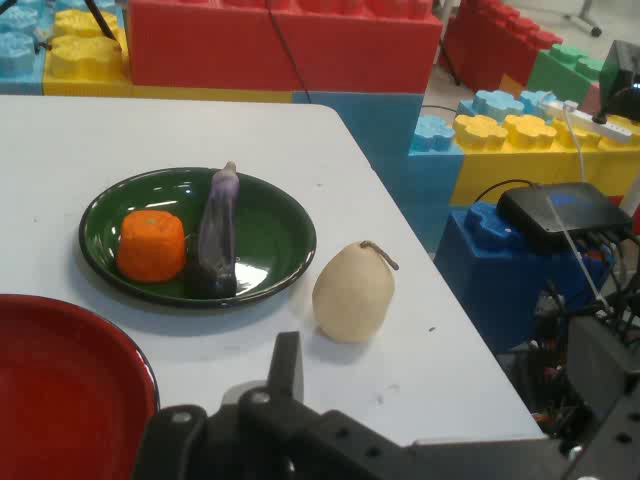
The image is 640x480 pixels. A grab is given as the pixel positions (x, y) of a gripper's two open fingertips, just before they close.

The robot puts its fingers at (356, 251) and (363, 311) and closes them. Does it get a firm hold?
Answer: Yes

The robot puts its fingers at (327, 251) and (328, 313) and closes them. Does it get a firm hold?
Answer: No

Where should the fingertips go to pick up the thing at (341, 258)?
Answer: [[316, 277], [405, 269]]

